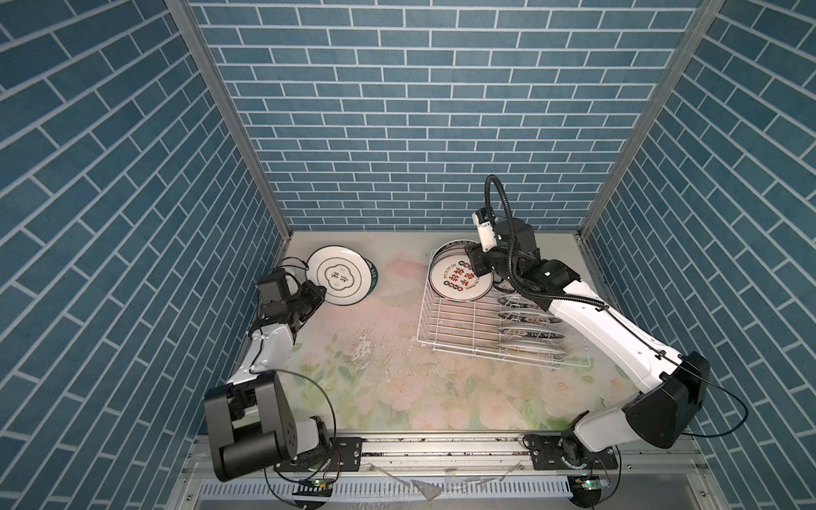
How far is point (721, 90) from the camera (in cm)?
70.1
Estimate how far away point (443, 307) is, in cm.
101.1
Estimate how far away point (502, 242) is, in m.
0.57
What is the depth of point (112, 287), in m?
0.56
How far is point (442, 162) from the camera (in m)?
1.03
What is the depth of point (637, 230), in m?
0.98
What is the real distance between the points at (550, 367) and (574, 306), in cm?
46.7
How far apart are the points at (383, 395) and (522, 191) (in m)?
0.82
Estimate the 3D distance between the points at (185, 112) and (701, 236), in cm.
126.6
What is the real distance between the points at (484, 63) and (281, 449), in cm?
92.4
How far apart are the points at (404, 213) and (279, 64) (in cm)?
59.2
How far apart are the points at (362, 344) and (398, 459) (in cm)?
31.8
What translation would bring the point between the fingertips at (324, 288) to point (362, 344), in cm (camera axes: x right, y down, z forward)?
10.1, 16.9, 4.3
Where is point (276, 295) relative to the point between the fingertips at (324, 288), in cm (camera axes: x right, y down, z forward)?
-3.4, -0.6, -22.0
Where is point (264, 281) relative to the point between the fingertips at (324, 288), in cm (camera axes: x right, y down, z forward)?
-5.6, -3.6, -22.5
